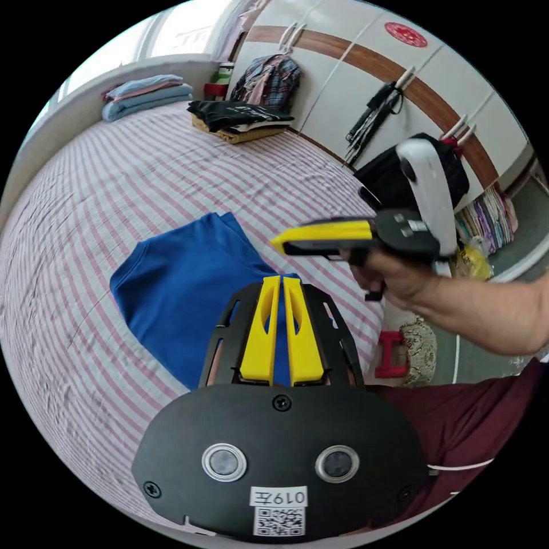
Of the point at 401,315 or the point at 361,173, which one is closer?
the point at 361,173

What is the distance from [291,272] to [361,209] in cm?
44.8

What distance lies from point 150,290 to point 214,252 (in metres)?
0.138

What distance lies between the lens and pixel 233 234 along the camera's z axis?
31.2 cm

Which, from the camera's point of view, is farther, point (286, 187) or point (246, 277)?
point (286, 187)

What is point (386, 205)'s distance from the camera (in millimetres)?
1019

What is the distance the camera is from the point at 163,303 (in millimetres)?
229

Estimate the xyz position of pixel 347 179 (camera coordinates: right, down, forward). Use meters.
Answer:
(0.325, -0.454, 0.618)

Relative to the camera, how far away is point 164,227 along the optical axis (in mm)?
294

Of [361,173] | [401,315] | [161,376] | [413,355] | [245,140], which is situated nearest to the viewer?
[161,376]

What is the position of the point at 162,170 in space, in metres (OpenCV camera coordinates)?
(-0.349, -0.329, 0.345)

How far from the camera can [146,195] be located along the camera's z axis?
30.2 cm

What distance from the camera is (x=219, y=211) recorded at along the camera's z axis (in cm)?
35.2

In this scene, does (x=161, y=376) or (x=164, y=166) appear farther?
(x=164, y=166)

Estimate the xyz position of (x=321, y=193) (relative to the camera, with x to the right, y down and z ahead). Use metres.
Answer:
(0.152, -0.292, 0.497)

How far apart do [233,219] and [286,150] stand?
47.8 cm

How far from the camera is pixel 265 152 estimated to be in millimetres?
511

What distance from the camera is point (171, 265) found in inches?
10.02

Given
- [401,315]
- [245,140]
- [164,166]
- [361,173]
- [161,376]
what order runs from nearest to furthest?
[161,376] < [164,166] < [245,140] < [361,173] < [401,315]

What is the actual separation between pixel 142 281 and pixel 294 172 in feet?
1.836

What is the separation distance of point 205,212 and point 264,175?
23.7cm

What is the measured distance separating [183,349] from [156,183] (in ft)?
1.424

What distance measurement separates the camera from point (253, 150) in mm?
496
